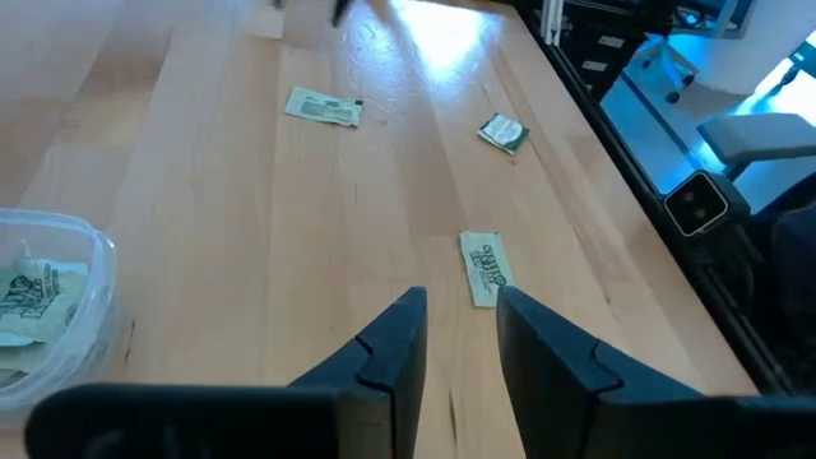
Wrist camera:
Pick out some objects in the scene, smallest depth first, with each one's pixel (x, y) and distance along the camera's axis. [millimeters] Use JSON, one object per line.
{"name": "clear plastic container", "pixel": [79, 353], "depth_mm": 162}
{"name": "green condiment packet", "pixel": [487, 267], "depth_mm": 289}
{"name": "green condiment packet", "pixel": [302, 102], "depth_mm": 353}
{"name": "gray office chair", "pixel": [737, 142], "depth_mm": 530}

